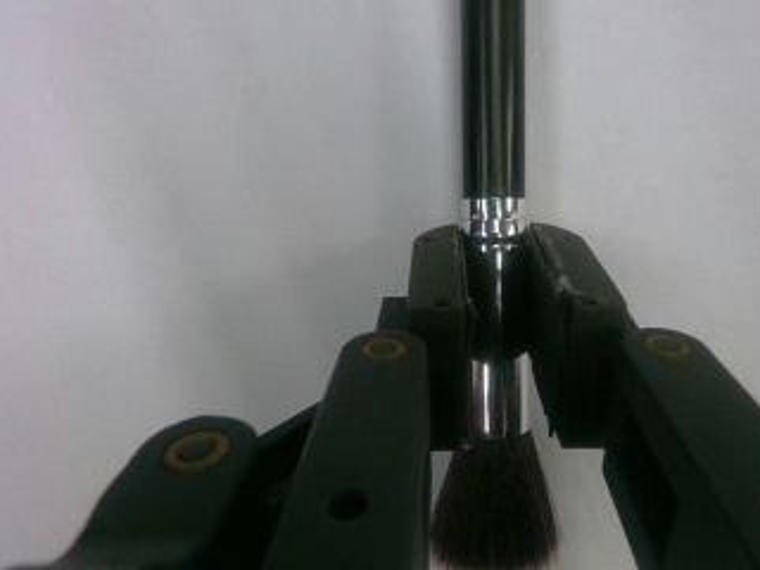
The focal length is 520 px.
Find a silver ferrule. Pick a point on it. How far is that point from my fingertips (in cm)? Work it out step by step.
Where the fingertips would meet: pixel (498, 314), depth ≈ 11.2 cm
Silver ferrule: pixel (497, 414), depth ≈ 9.1 cm
Ahead = object depth - fingertip depth = 9.1 - 11.2 = -2.1 cm
Right of the fingertips ≈ -0.2 cm
Down from the fingertips ≈ 1.6 cm
Total distance = sqrt(ahead^2 + right^2 + down^2) = sqrt((-2.1)^2 + (-0.2)^2 + 1.6^2) = 2.6 cm
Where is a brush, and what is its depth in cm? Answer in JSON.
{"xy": [495, 516], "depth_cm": 8.8}
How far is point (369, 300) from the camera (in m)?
0.112
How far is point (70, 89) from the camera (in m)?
0.108
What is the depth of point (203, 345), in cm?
11.5
